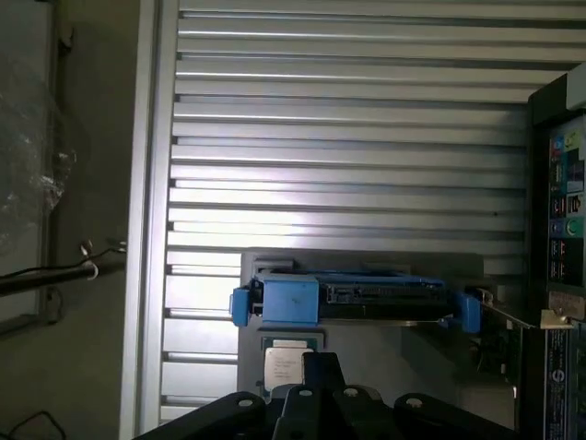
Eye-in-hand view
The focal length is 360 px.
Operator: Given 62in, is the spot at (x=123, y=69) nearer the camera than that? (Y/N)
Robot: Y.
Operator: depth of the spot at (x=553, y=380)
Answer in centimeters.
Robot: Roughly 30.1cm.
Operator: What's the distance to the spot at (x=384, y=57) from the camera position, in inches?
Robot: It's 13.2in away.
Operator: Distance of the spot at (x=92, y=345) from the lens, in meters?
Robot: About 1.151m from the camera.
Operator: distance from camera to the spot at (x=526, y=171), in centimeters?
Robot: It's roughly 32.5cm from the lens.
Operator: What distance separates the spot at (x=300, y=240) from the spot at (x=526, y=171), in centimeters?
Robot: They're about 21.2cm apart.
